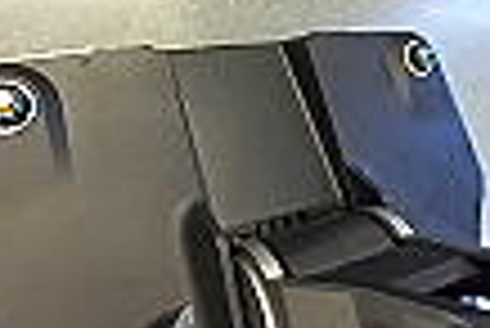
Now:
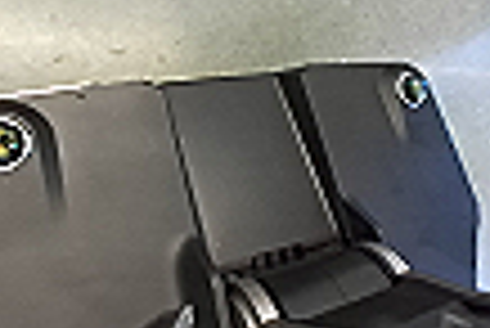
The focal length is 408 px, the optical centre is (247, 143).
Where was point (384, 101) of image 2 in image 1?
[390, 69]
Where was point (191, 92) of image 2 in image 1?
[195, 60]
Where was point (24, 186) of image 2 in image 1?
[30, 149]
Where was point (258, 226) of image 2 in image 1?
[262, 192]
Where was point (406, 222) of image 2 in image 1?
[410, 189]
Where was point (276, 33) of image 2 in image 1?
[281, 3]
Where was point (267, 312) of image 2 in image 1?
[271, 270]
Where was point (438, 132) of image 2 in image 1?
[443, 99]
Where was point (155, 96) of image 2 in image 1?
[159, 62]
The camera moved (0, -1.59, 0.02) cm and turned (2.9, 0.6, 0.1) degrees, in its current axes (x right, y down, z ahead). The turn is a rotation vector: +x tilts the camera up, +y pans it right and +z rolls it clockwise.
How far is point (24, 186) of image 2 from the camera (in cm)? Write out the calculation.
In image 1: (30, 149)
Lens distortion: small
Without the rotation = (30, 149) rotated by (-2.9, -0.6, -0.1) degrees = (24, 170)
Shift in y = 170 − 186 = -16 px
Pixels from centre = 170 − 143 = 27 px
Depth = (focal length × move down − pixels from centre × move ahead) / shift = (408 × (-1.59) − 27 × 0.02) / (-16) = (-648.72 − 0.54) / (-16) = -649.26 / (-16) = 40.6 cm
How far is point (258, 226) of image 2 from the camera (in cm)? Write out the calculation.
In image 1: (262, 192)
Lens distortion: small
Without the rotation = (262, 192) rotated by (-2.9, -0.6, -0.1) degrees = (258, 213)
Shift in y = 213 − 226 = -13 px
Pixels from centre = 213 − 143 = 70 px
Depth = (focal length × move down − pixels from centre × move ahead) / shift = (408 × (-1.59) − 70 × 0.02) / (-13) = (-648.72 − 1.4) / (-13) = -650.12 / (-13) = 50.0 cm
